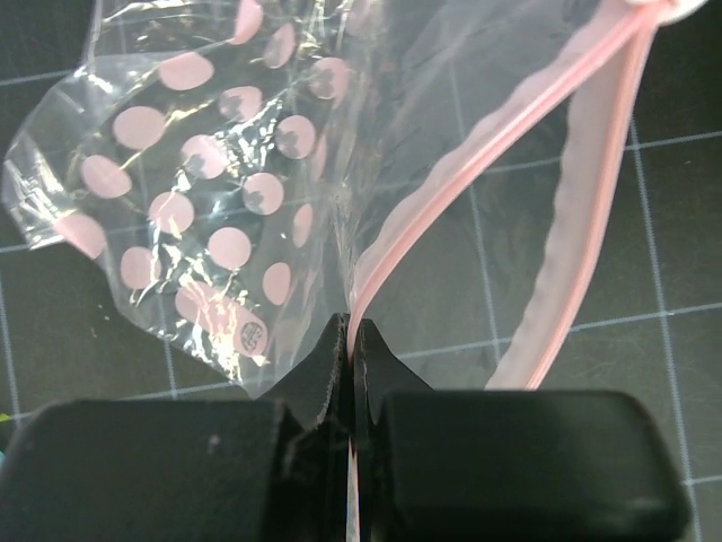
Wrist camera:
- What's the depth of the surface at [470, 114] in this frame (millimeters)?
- About 306 mm
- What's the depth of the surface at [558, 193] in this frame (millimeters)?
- About 281 mm
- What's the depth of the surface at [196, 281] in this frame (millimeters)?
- About 290 mm
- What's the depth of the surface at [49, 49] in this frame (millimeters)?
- About 285 mm
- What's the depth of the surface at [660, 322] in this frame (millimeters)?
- About 279 mm
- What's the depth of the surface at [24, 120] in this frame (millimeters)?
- About 285 mm
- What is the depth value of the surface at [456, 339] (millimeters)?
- About 281 mm
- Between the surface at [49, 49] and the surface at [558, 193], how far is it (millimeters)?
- About 342 mm
